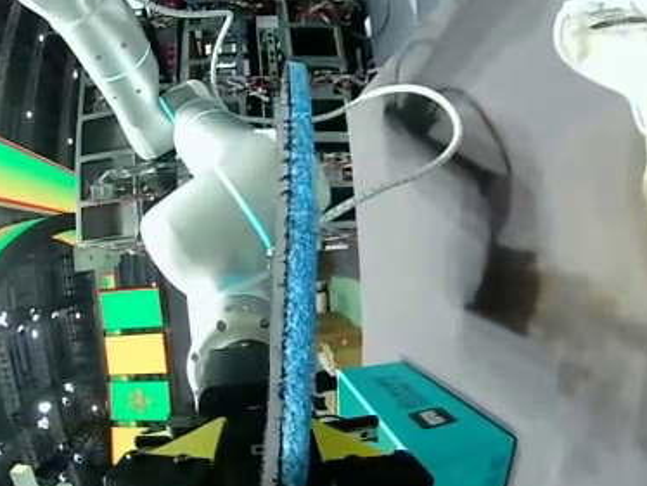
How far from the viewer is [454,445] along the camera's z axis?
0.370 metres

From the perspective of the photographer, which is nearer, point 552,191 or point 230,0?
point 552,191

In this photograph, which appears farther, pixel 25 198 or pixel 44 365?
pixel 44 365

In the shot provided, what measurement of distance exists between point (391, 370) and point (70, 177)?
5813 millimetres

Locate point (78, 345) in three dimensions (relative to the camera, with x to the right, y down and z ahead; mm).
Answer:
(-4244, 1680, 5162)

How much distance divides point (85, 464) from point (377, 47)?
23.561 ft

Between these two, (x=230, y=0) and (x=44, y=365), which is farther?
(x=44, y=365)

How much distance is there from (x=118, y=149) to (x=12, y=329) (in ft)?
12.807

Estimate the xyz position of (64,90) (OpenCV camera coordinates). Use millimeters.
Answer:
(-4169, -2737, 4626)

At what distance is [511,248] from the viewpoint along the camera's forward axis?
1.319ft

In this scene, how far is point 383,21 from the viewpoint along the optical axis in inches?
87.09

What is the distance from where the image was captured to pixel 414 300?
66.4cm

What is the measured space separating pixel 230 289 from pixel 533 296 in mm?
324

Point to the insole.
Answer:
[291, 306]

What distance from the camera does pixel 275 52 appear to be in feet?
8.075

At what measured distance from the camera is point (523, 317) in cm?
37.8

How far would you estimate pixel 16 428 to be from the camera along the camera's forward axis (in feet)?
10.865

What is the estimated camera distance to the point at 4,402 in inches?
127.25
